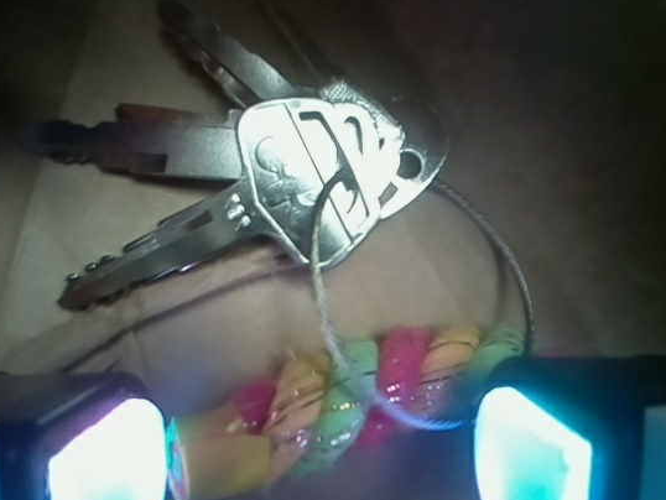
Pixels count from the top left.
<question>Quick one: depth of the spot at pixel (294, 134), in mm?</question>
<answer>74mm</answer>
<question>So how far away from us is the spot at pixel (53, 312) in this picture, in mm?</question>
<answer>64mm</answer>
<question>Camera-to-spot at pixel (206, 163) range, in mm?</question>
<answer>72mm</answer>
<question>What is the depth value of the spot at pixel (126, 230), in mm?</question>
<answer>69mm</answer>
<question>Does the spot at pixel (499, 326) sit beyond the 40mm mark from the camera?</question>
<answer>yes</answer>
